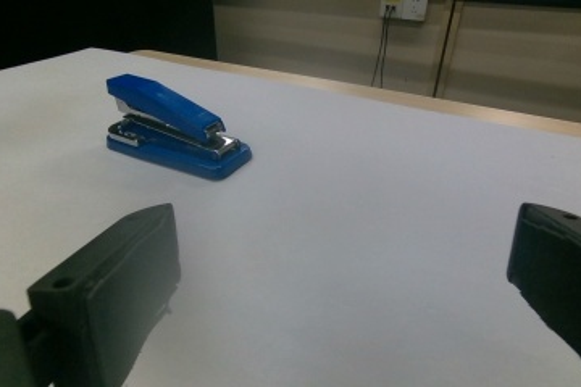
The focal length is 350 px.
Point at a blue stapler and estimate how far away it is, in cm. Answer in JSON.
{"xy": [167, 133], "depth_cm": 28.9}
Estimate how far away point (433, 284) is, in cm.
19.0
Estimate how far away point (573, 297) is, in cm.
7.2
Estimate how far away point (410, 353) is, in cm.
15.8
